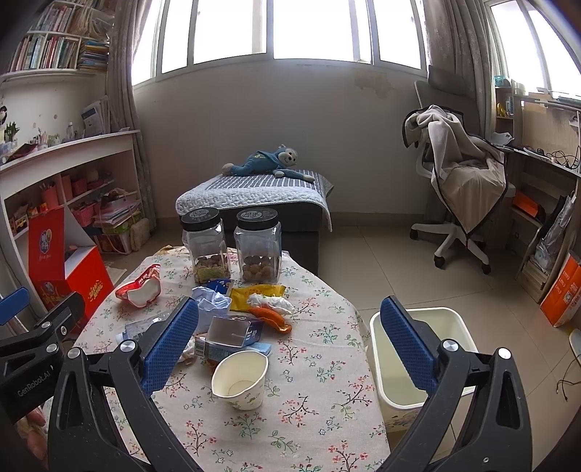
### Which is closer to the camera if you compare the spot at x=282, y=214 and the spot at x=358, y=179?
The spot at x=282, y=214

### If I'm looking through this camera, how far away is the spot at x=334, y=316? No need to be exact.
416 mm

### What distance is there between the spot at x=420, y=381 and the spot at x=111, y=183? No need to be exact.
1727 mm

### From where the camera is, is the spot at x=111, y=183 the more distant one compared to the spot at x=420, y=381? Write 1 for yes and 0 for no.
1

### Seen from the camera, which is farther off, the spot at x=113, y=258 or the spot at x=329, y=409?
The spot at x=113, y=258

